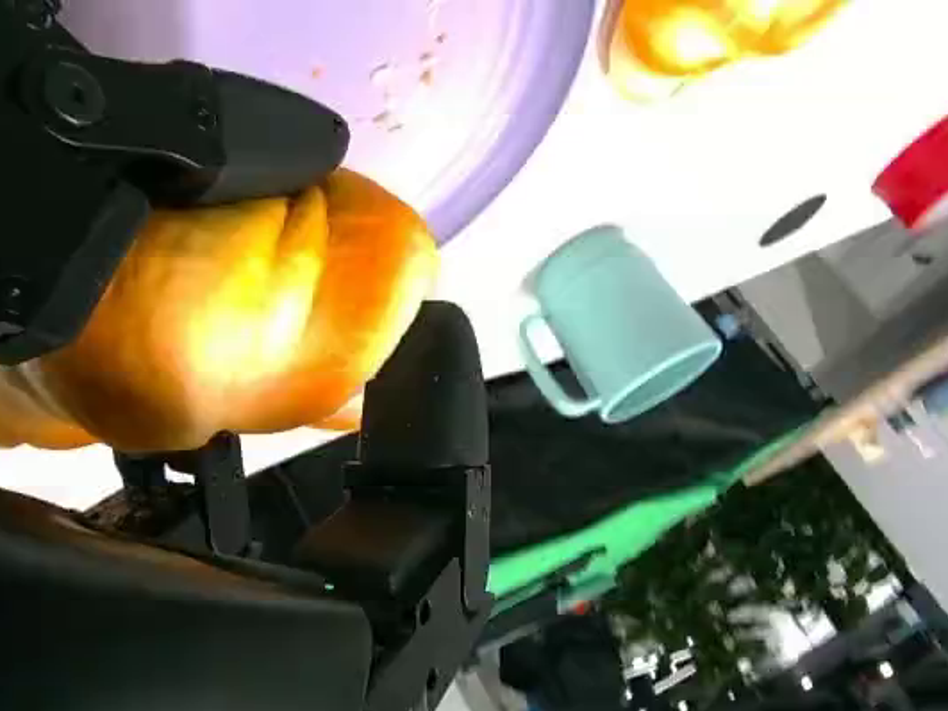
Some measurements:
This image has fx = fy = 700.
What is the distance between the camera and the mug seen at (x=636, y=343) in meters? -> ~0.387 meters
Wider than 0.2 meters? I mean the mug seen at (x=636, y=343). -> Nope
